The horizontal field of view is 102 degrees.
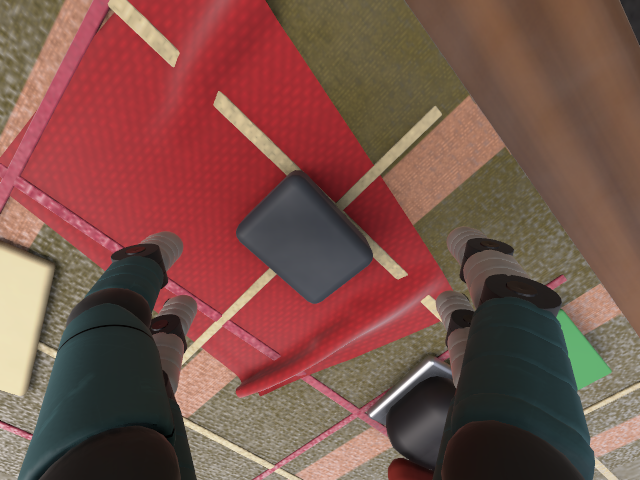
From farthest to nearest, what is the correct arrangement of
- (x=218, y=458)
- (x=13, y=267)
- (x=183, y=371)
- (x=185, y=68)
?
(x=218, y=458) → (x=183, y=371) → (x=13, y=267) → (x=185, y=68)

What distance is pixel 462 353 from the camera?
0.10 m

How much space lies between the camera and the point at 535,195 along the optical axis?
0.19 m

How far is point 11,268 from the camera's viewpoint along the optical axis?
0.655 ft

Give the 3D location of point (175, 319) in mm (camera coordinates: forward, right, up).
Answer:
(119, -67, -37)

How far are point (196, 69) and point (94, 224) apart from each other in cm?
13.9

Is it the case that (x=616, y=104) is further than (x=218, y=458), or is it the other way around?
(x=218, y=458)

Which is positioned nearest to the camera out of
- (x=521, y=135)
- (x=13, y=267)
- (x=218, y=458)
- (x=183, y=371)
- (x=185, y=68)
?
(x=185, y=68)

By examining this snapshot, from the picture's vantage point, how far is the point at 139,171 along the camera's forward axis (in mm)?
180

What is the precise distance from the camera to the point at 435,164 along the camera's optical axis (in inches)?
7.13

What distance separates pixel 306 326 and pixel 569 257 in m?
0.23

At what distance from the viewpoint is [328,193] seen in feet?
0.61

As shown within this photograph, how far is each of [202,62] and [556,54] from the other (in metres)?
0.21

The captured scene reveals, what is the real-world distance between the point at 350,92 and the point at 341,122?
0.02m

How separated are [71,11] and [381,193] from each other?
0.701 ft

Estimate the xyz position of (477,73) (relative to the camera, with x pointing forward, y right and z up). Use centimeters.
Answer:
(16.2, 9.9, 10.5)

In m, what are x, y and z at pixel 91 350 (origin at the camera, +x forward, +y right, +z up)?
(0.052, -0.046, -0.022)

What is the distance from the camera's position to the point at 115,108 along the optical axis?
0.17 m

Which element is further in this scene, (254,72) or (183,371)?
(183,371)

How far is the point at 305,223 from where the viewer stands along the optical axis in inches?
6.26

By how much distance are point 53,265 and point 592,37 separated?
0.41 metres

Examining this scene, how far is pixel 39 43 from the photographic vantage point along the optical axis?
0.499 ft

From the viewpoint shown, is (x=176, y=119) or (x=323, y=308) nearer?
(x=176, y=119)
